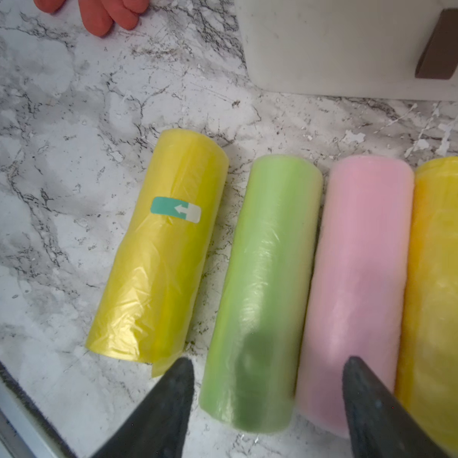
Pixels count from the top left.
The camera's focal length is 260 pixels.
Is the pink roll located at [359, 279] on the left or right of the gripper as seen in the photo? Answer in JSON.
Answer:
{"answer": "right"}
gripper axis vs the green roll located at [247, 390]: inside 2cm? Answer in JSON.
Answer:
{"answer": false}
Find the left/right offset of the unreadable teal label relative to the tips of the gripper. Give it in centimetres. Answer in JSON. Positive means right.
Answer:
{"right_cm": -5.5}
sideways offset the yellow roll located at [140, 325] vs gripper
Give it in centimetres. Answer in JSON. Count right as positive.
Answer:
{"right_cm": -6.3}
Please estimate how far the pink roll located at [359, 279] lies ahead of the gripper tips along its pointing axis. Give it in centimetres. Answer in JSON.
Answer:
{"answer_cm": 4.1}
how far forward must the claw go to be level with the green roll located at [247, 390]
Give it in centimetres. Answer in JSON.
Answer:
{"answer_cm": 1.3}
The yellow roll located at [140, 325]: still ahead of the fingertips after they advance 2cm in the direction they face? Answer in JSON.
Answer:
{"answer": true}
